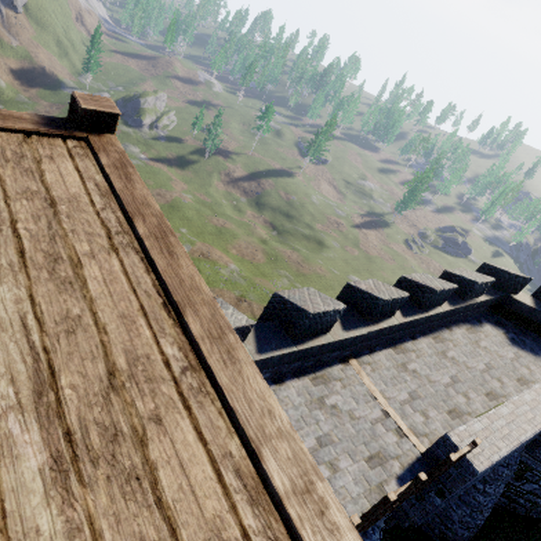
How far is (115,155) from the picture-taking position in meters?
3.19

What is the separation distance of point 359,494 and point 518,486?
13309 mm

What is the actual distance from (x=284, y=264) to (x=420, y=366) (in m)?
52.9

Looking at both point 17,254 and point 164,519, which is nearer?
point 164,519

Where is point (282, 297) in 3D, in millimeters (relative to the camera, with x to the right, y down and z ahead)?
(248, 631, 11214)

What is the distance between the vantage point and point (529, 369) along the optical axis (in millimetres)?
17302

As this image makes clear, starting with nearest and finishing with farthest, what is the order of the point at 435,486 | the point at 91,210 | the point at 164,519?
the point at 164,519 < the point at 91,210 < the point at 435,486

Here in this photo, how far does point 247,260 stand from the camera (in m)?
63.5

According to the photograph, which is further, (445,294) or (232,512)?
(445,294)

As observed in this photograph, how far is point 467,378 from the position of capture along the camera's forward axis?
15.0 meters

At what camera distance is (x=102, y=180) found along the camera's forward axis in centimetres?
297

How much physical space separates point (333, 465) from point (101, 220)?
9171mm

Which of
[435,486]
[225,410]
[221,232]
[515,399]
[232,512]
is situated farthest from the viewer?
[221,232]

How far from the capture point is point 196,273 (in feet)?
8.45

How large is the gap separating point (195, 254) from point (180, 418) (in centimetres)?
5407

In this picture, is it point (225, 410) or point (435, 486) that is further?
point (435, 486)

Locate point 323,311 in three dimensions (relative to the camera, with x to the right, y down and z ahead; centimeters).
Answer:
(123, 93, 1084)

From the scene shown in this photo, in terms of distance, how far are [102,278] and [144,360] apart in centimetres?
55

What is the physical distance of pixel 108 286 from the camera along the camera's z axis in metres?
2.27

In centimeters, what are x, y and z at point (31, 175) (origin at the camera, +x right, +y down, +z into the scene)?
(-153, -60, 266)

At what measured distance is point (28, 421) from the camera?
1614 millimetres

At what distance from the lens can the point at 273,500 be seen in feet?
5.94

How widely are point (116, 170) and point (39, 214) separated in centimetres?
76
